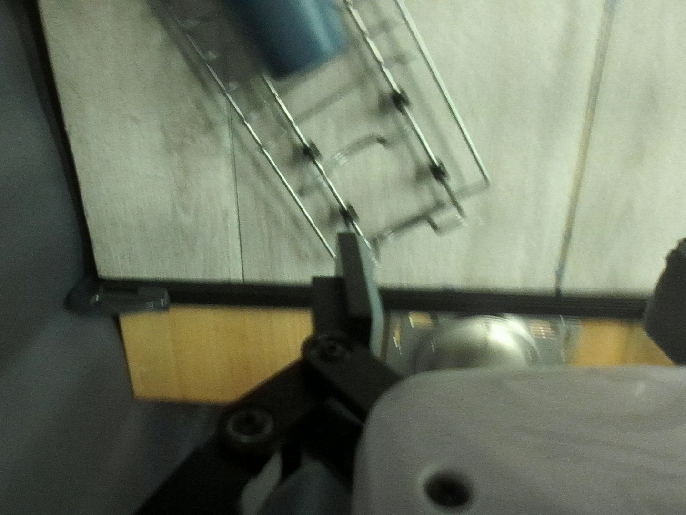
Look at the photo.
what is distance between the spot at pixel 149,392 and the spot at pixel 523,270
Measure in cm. ~44.3 cm
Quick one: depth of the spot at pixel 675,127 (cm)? ~45.8 cm
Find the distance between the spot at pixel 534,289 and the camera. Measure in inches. ~20.7 in
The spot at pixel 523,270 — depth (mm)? ~518 mm
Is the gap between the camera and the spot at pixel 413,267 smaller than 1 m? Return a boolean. true
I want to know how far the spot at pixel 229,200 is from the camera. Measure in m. ~0.495 m
